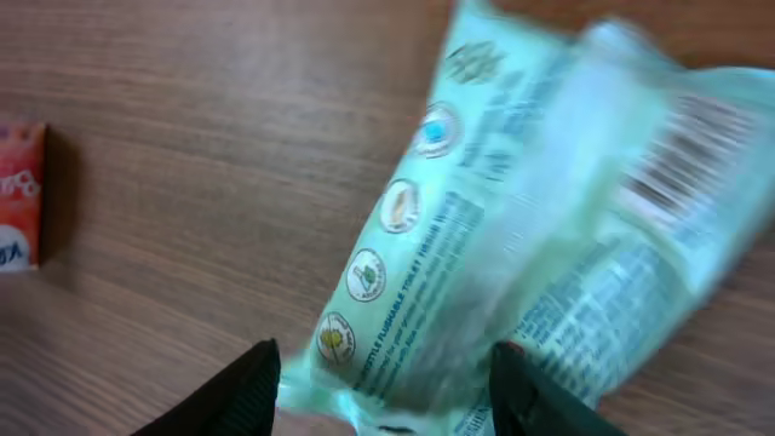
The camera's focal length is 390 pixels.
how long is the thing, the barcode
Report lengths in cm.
about 2.7 centimetres

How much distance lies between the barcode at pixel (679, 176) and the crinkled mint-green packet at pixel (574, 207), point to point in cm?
about 2.1 centimetres

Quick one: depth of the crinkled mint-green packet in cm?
about 9.0 centimetres

